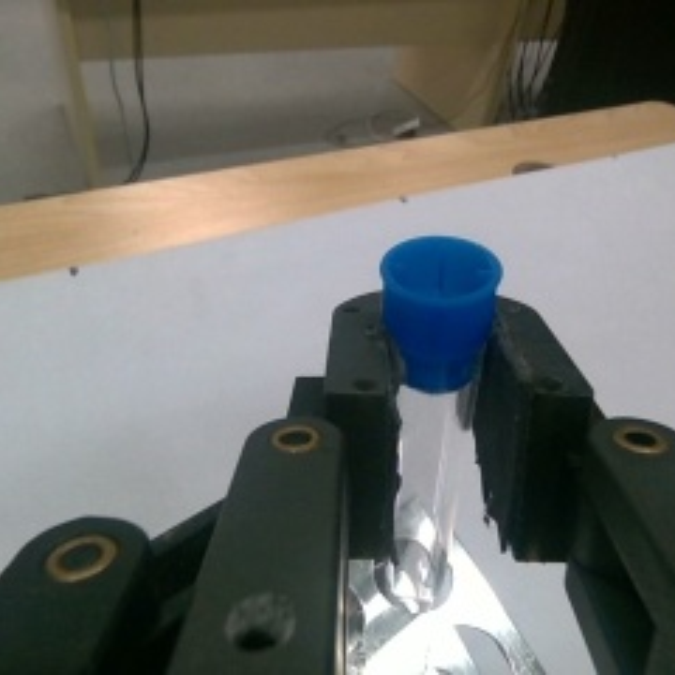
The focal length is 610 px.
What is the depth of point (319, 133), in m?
1.804
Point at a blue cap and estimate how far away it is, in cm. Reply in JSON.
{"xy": [442, 310], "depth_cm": 9.2}
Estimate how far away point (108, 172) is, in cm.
155.2
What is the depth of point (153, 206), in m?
0.390
